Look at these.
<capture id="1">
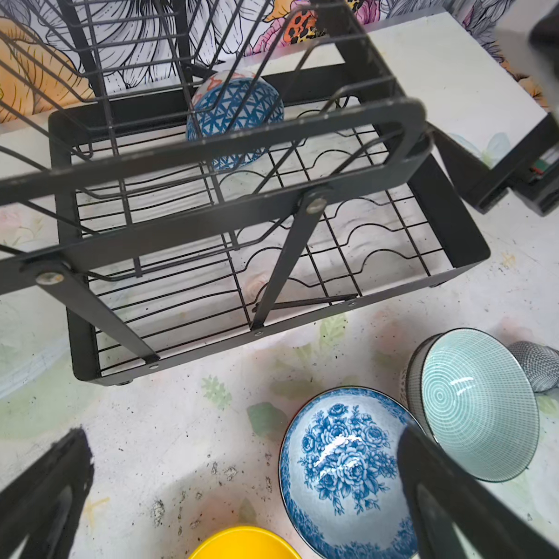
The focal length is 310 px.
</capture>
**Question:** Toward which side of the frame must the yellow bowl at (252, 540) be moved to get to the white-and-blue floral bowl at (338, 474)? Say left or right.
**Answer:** right

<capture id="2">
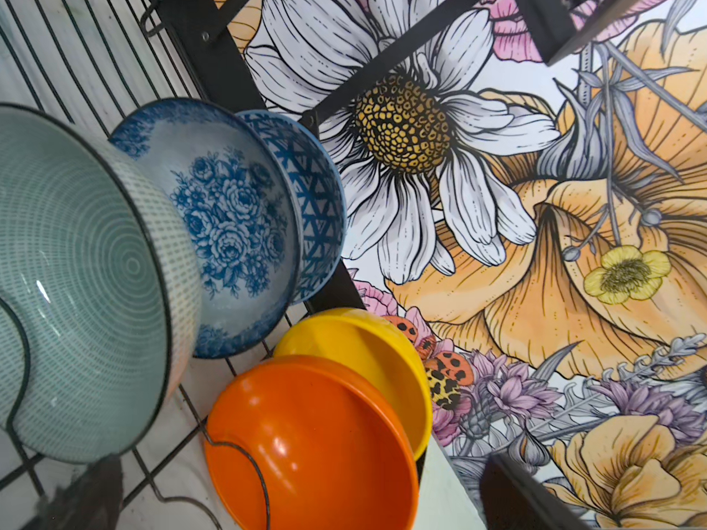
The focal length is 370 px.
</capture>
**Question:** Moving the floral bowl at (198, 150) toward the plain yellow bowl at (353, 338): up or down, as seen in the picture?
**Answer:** down

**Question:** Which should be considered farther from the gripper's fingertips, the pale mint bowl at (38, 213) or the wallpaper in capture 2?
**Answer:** the wallpaper

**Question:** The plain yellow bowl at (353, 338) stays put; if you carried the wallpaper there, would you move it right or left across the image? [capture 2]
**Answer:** left

